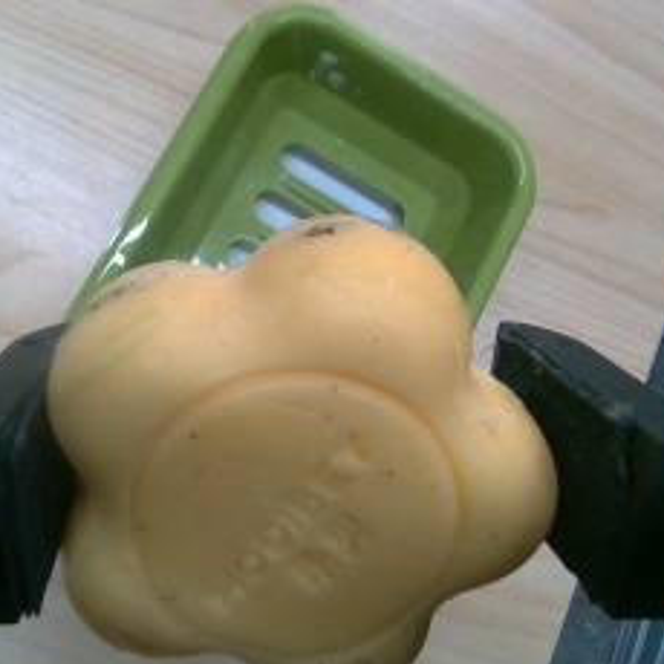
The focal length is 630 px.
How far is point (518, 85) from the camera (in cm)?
21.4
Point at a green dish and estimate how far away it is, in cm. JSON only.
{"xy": [321, 131], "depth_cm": 19.0}
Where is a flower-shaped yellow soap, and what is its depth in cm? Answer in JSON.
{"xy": [313, 466], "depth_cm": 6.4}
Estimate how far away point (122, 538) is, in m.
0.071
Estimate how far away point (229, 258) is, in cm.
18.6
